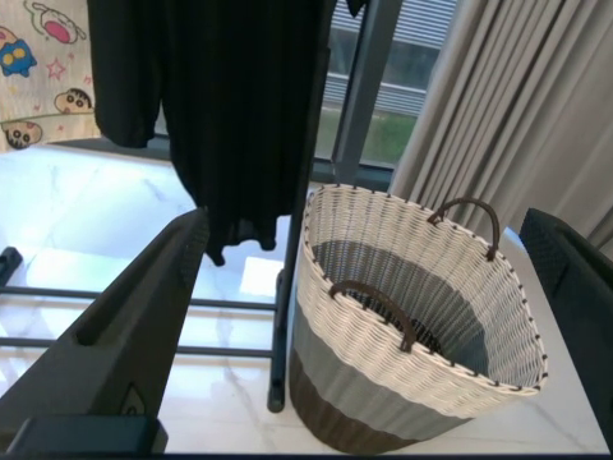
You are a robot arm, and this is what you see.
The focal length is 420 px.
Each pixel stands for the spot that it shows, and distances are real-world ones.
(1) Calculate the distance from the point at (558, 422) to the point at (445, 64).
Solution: It comes to 97.6cm.
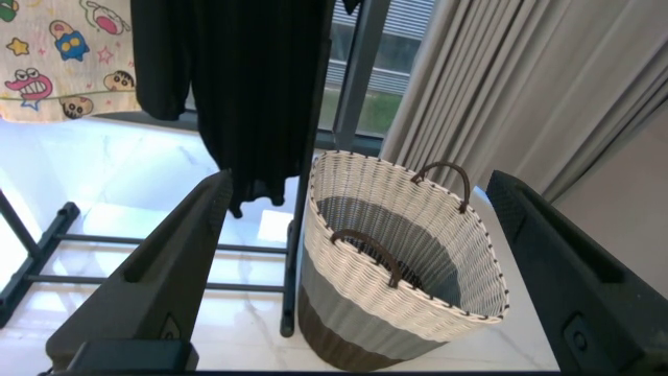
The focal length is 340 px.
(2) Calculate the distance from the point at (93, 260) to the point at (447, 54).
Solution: It comes to 125.6cm.
